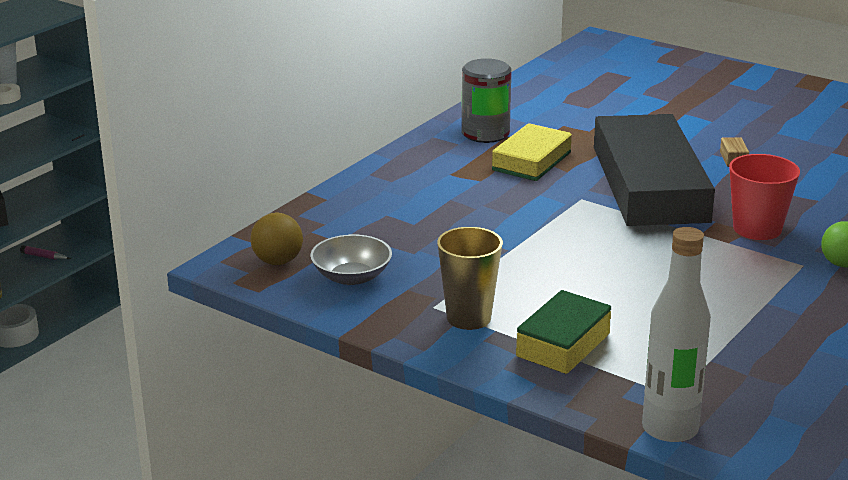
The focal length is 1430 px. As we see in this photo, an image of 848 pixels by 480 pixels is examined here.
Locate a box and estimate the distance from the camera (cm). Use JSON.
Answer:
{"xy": [653, 170], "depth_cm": 195.3}

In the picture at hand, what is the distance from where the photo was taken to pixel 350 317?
172.0 cm

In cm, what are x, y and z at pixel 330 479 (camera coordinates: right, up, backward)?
(-15.8, -40.3, -241.0)

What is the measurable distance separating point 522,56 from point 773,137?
1.819ft

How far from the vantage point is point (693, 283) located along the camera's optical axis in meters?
1.43

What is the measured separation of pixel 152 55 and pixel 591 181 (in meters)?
0.65

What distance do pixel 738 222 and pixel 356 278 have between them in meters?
0.52

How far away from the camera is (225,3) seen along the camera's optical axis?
1.87m

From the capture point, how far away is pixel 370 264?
182.2 cm

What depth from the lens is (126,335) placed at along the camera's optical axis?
190.8 cm

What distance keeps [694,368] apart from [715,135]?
796mm

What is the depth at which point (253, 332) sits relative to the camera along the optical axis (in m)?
2.12

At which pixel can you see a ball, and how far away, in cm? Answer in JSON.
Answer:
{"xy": [276, 238], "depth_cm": 179.2}

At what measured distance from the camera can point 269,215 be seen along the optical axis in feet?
5.95

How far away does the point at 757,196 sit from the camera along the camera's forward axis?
1.85m

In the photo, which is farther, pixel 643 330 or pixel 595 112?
pixel 595 112

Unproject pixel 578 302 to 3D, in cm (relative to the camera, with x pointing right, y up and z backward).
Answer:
(18.0, -7.3, -167.1)

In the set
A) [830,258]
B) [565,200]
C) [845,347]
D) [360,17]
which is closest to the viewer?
[845,347]
